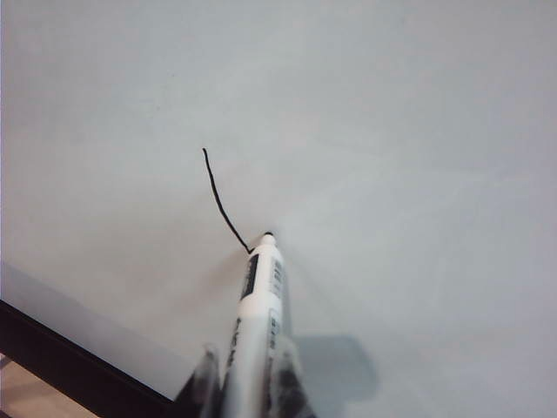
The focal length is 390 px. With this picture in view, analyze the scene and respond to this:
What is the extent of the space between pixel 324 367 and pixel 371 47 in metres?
0.16

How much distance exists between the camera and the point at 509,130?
124mm

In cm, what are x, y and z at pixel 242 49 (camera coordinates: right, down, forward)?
(-1.7, -6.4, 15.9)

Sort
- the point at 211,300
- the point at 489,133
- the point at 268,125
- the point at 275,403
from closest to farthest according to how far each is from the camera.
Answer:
the point at 275,403
the point at 489,133
the point at 268,125
the point at 211,300

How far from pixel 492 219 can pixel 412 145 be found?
0.04m

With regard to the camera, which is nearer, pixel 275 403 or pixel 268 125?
pixel 275 403

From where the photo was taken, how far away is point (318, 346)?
0.20 meters

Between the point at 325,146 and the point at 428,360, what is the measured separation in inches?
4.12

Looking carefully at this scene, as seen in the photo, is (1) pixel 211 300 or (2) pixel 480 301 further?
(1) pixel 211 300

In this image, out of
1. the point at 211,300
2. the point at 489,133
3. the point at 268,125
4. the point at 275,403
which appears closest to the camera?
the point at 275,403

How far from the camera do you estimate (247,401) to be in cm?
9.4

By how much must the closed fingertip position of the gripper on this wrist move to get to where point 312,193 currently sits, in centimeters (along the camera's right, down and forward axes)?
(2.1, -4.3, 7.3)

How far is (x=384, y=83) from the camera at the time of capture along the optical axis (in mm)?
135

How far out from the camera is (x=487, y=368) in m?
0.16

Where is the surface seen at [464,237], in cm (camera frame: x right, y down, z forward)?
(6.6, 1.1, 14.4)

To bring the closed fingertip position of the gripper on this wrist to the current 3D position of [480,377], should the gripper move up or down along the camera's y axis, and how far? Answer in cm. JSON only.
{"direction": "down", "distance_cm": 3.4}

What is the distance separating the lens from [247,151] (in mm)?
177

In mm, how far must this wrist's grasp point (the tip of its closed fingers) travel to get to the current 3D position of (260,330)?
22

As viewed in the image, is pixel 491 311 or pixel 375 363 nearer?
pixel 491 311

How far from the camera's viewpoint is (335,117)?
15.1cm

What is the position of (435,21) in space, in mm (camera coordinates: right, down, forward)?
(46, -56, 121)

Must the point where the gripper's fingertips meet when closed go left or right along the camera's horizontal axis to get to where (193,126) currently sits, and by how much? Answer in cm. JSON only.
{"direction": "left", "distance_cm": 3.3}

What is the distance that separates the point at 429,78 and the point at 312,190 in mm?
63

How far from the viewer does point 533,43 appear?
0.11 metres

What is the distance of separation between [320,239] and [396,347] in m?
0.06

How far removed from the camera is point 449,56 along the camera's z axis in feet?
0.40
